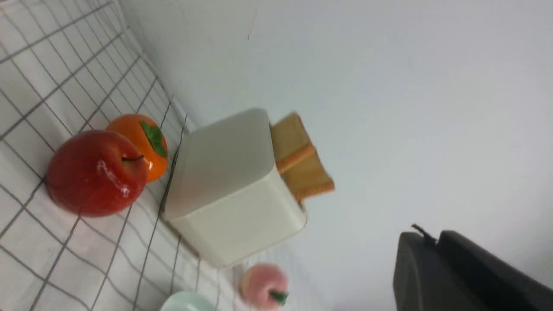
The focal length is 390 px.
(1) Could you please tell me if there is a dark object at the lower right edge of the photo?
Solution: Yes, there is.
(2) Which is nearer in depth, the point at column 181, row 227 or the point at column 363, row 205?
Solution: point at column 181, row 227
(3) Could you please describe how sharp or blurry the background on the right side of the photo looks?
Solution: It looks plain, pale grey and lacking in detail.
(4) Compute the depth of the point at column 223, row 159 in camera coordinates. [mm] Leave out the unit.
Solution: 516
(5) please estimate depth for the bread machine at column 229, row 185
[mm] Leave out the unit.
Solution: 466
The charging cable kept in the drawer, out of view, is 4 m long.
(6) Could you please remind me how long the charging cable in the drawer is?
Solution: 4 m
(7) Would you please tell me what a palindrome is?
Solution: A palindrome is a word or phrase that reads the same forwards and backwards.
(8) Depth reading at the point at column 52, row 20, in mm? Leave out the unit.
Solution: 470
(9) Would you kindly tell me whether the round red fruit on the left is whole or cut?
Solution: It's whole.
